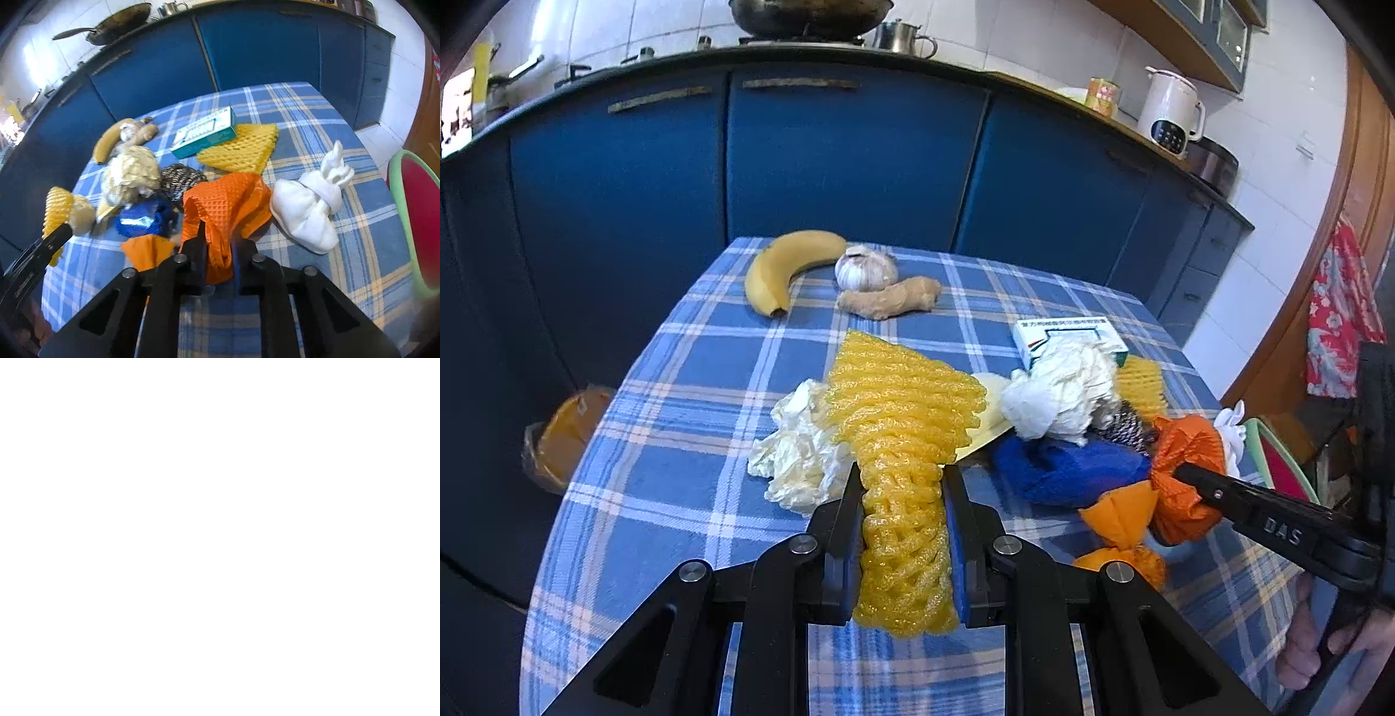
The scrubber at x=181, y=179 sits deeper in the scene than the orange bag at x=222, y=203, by 47 millimeters.
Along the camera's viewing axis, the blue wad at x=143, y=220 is 129 millimeters out.
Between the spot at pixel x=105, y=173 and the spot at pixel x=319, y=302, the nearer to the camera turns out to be the spot at pixel x=319, y=302.
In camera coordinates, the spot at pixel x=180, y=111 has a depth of 326 millimeters.
